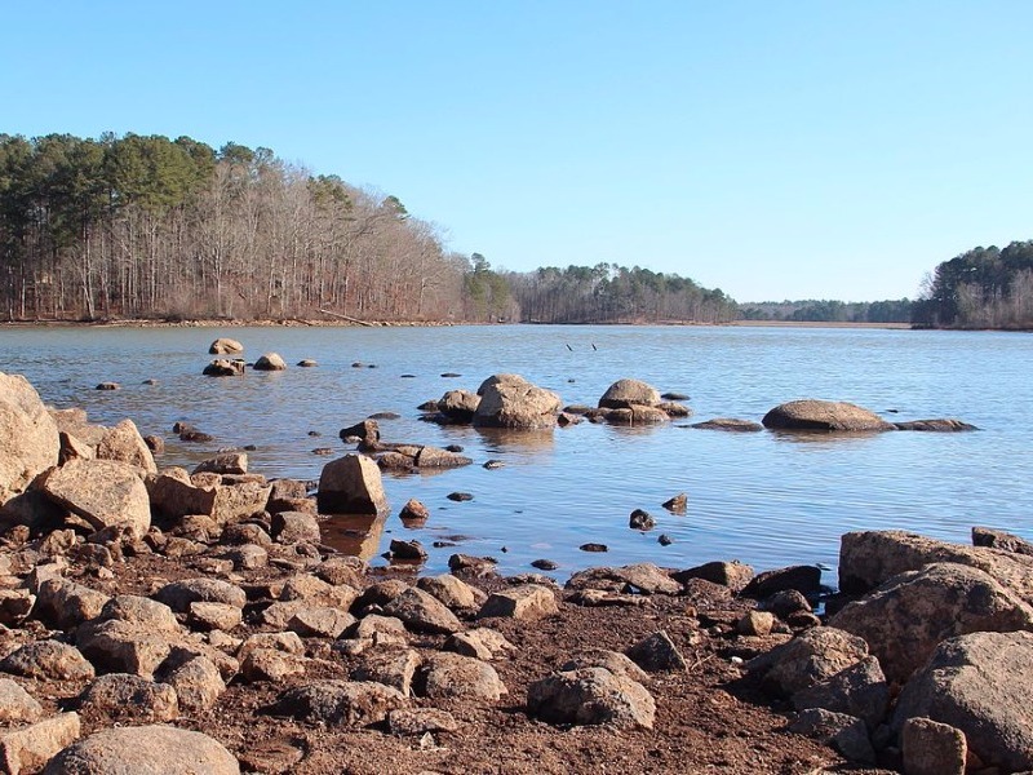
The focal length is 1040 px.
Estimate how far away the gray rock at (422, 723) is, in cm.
518.0
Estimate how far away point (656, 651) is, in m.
6.61
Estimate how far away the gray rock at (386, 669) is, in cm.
590.2
